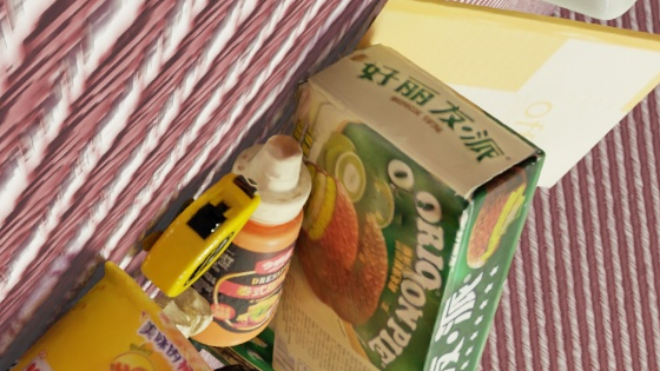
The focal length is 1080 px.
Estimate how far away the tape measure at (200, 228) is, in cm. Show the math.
Opposite edges: (150, 284), (251, 183)
Physical span: about 6.8 cm
Apparent span = sqrt((251 - 150)^2 + (284 - 183)^2) = 143 px
Depth = focal length * physical span / apparent span = 1080 * 6.8 / 143 = 51.4 cm
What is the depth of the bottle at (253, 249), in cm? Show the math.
Opposite edges: (288, 135), (216, 347)
Physical span: about 11.9 cm
Apparent span = sqrt((288 - 216)^2 + (347 - 135)^2) = 224 px
Depth = focal length * physical span / apparent span = 1080 * 11.9 / 224 = 57.4 cm
